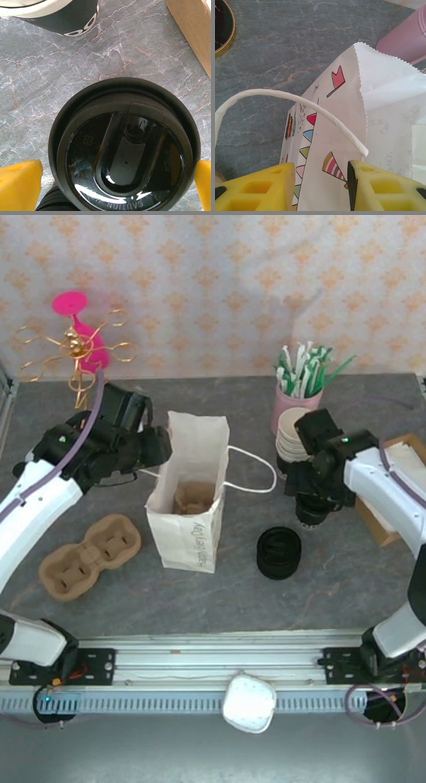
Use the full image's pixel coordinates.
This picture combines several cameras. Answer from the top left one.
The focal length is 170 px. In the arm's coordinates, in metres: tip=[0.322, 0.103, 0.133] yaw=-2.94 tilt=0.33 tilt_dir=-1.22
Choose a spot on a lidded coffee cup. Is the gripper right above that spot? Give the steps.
Lidded coffee cup: pixel (123, 149)
Going straight down, the gripper lands at: (119, 165)
Gap right in the picture ≈ 0.003 m
Gap up in the picture ≈ 0.010 m
Picture right, in the arm's axes = (cos(yaw), sin(yaw)) = (cos(-2.94), sin(-2.94)) = (-0.980, -0.200)
Picture up, in the arm's axes = (-sin(yaw), cos(yaw)) = (0.200, -0.980)
Move = gap right × picture right + gap up × picture up = 0.003 × (-0.980, -0.200) + 0.010 × (0.200, -0.980) = (-0.001, -0.010) m
Goal = tip + move = (0.322, 0.103) + (-0.001, -0.010) = (0.321, 0.093) m
Length of the move = √((-0.001)² + (-0.010)²) = 0.010 m
Lined up (within 0.02 m)? 0.010 < 0.02, so yes
